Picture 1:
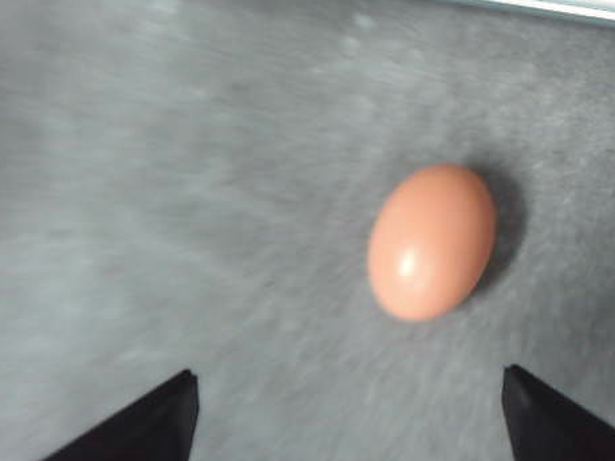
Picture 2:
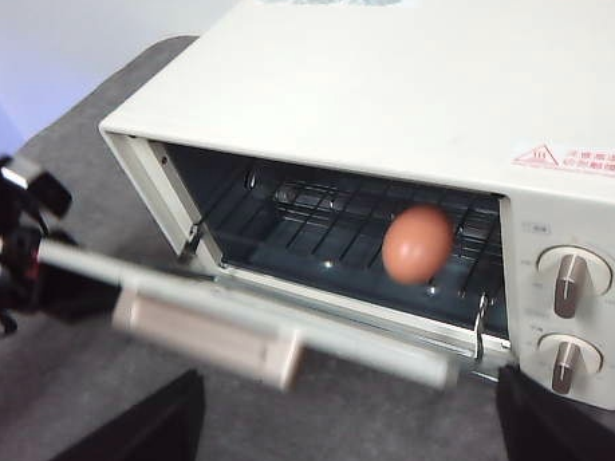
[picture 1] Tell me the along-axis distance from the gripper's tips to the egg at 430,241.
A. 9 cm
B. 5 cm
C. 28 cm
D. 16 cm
A
